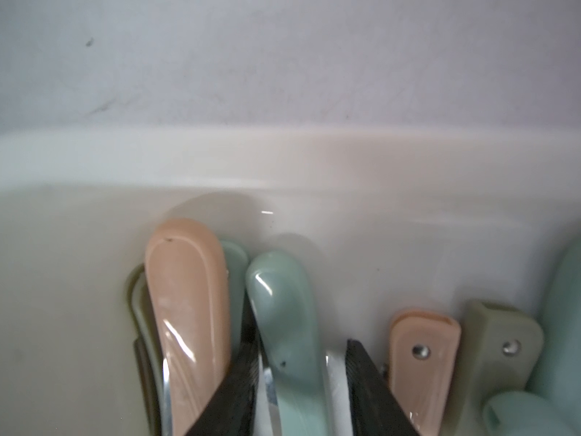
Q1. What is the distance between the camera and the grey-green knife at (282, 302)? No need to be exact. Don't guess: give "can't see it" if it isn't shown.
A1. About 85 mm

Q2. Distance, the spot at pixel (503, 79) to the spot at pixel (218, 357)? No need to be exact.
A2. About 123 mm

Q3. what is distance of the spot at pixel (173, 299) to the camera
No need to be exact.
A3. About 83 mm

